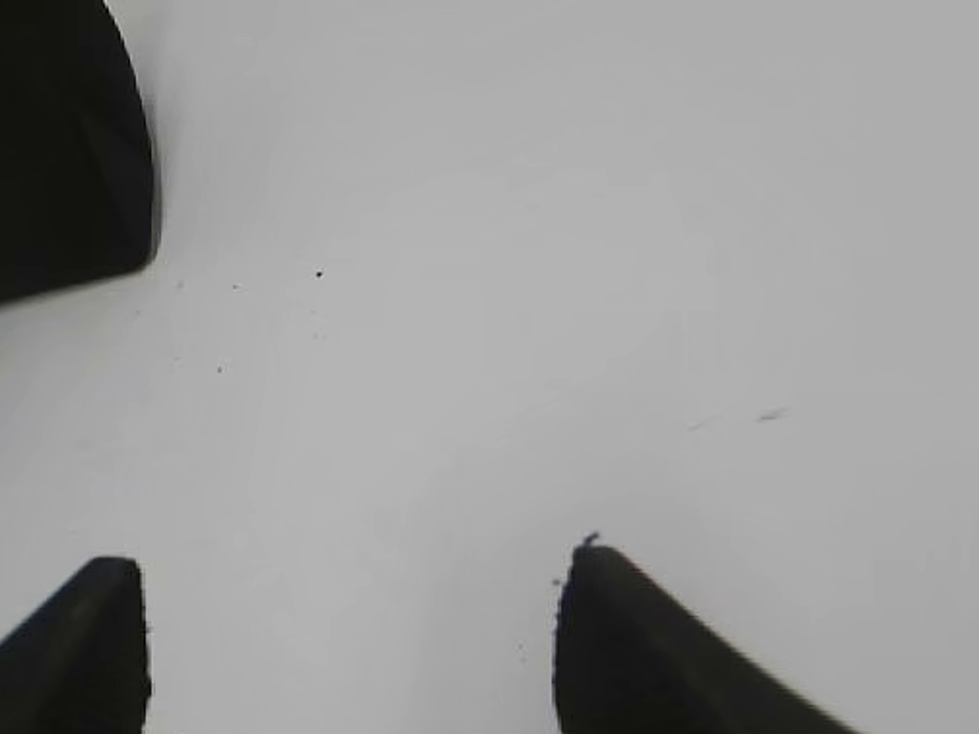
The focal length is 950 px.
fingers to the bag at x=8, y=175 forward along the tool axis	36.2 centimetres
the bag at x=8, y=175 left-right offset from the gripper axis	15.4 centimetres left
